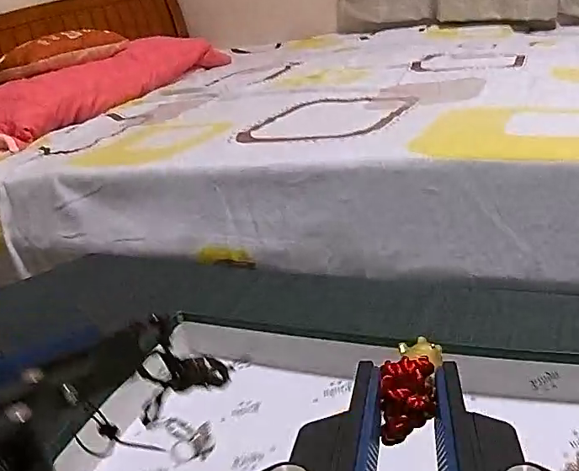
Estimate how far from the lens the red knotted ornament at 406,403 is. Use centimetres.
about 11.7 cm
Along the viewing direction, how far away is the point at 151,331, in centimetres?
about 19.2 cm
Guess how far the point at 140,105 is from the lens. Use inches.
about 47.3 in
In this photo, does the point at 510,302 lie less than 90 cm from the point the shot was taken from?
yes
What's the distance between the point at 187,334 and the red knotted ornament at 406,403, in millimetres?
about 276 mm
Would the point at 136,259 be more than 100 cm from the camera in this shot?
no
